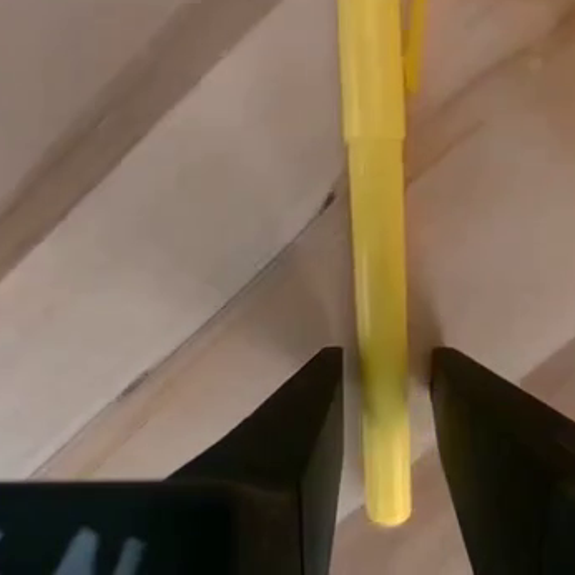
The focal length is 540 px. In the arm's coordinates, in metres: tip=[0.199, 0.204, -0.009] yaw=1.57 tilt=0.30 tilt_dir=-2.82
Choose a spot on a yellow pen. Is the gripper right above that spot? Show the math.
Yellow pen: at (379, 331)
Where the gripper would land: (398, 369)
Error right in the picture ≈ -0.004 m
Error up in the picture ≈ 0.009 m
Picture right, in the arm's axes = (cos(yaw), sin(yaw)) = (cos(1.57), sin(1.57)) = (0.001, 1.000)
Picture up, in the arm's axes = (-sin(yaw), cos(yaw)) = (-1.000, 0.001)
Move = error right × picture right + error up × picture up = -0.004 × (0.001, 1.000) + 0.009 × (-1.000, 0.001) = (-0.009, -0.004) m
Target = tip + move = (0.199, 0.204) + (-0.009, -0.004) = (0.190, 0.200) m
Distance to move = √((-0.009)² + (-0.004)²) = 0.010 m
Lined up (within 0.02 m)? 0.010 < 0.02, so yes
